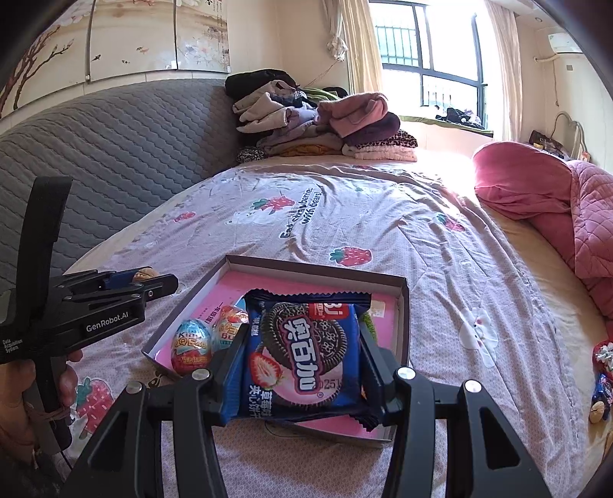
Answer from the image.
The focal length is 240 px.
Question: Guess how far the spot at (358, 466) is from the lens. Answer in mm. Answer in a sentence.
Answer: Relative to the camera, the spot at (358, 466) sits at a depth of 153 mm.

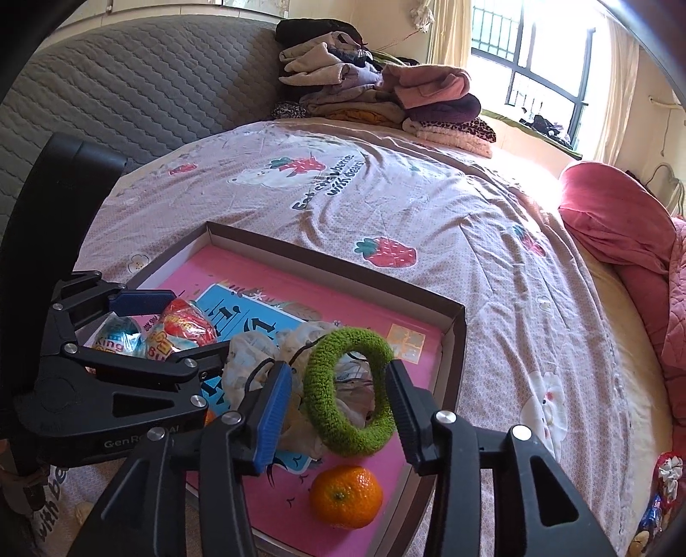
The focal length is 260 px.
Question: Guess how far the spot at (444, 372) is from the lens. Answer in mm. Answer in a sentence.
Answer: Relative to the camera, the spot at (444, 372) sits at a depth of 191 mm.

